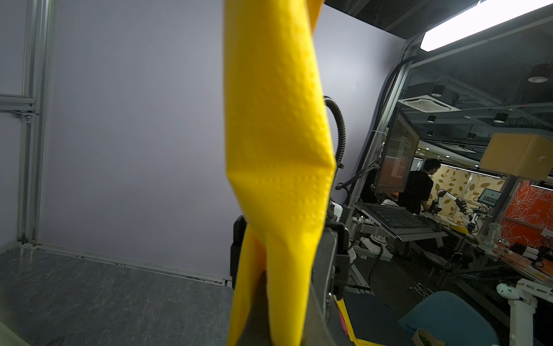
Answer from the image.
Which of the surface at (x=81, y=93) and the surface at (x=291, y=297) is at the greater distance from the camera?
the surface at (x=81, y=93)
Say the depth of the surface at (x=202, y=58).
587mm
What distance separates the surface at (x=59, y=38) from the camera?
535mm
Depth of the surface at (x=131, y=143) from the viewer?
612mm
